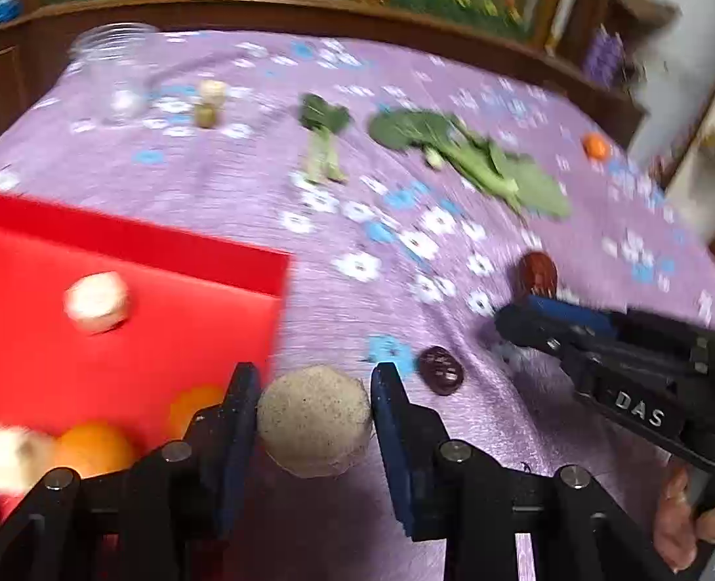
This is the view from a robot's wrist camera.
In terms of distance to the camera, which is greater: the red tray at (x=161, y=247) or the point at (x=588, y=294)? I think the point at (x=588, y=294).
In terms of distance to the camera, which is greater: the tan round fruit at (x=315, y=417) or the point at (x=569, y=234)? I think the point at (x=569, y=234).
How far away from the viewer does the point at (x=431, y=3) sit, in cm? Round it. The camera is 109 centimeters from the point at (x=431, y=3).
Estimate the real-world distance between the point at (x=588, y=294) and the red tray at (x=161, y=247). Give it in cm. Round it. Approximately 30 centimeters.
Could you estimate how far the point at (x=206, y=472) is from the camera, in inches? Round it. Its depth is about 3 inches.
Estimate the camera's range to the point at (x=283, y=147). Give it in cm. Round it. Somewhere near 32 centimeters.
